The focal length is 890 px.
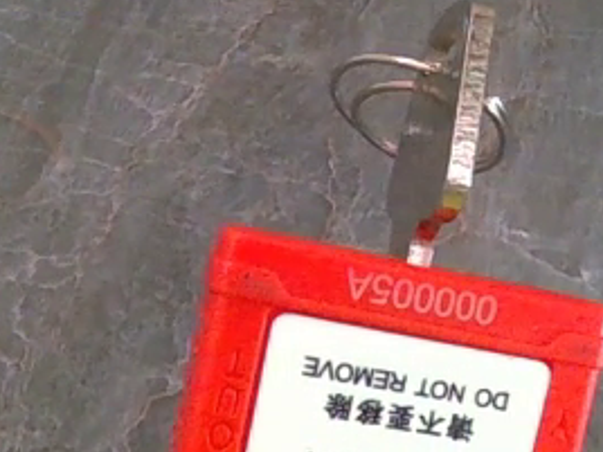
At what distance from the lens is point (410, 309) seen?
0.260 ft

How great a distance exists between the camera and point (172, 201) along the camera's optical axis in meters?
0.17

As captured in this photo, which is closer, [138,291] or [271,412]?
[271,412]

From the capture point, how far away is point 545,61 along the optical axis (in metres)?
0.18

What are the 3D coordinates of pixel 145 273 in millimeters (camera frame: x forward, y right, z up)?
(164, -29, -9)

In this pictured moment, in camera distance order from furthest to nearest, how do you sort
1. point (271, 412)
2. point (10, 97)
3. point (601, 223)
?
point (10, 97) > point (601, 223) > point (271, 412)

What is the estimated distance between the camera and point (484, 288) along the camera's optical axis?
3.14 inches

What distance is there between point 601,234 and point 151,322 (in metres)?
0.08

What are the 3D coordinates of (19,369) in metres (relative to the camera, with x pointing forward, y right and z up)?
(0.158, -0.051, -0.026)

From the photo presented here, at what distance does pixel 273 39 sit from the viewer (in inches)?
7.25

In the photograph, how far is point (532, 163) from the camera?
0.547ft

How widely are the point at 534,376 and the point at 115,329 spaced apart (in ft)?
0.32

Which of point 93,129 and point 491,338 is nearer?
point 491,338

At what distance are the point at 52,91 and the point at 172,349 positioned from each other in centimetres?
6.3

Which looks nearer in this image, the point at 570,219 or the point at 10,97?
the point at 570,219

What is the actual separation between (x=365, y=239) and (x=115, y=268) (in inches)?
1.84

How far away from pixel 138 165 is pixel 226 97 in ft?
0.07

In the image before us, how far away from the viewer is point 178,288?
0.16 m

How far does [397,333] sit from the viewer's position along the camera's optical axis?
0.259ft

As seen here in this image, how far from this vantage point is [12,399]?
156 millimetres

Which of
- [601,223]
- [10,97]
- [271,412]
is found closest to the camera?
[271,412]

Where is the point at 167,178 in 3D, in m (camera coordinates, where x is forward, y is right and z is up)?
(0.172, -0.026, 0.009)

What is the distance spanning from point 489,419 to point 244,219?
0.09 m
